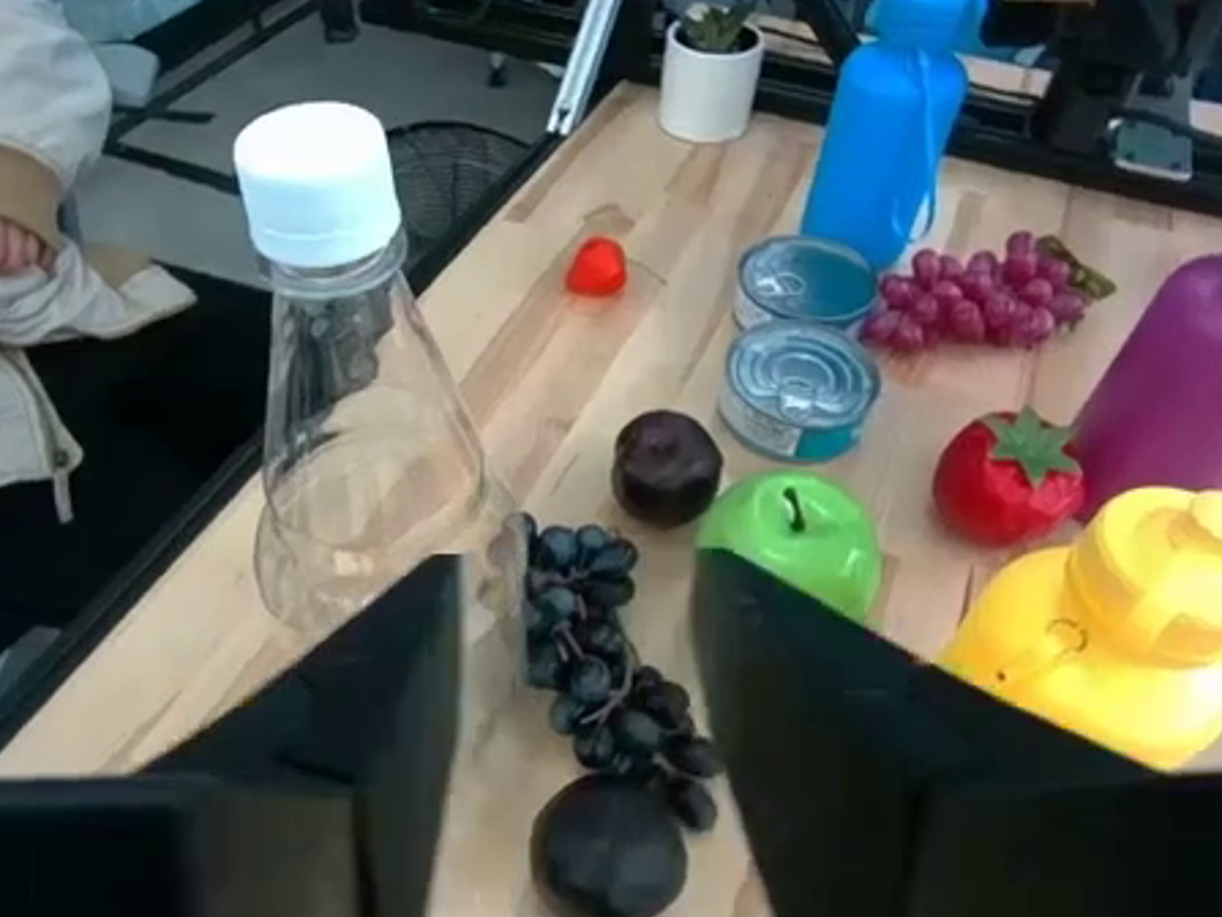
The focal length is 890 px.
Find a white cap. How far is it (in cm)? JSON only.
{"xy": [312, 151], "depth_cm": 17.0}
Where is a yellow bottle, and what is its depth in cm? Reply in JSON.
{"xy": [1111, 623], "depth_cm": 24.1}
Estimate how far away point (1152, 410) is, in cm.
40.9
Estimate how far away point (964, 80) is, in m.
0.515
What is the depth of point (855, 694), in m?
0.070
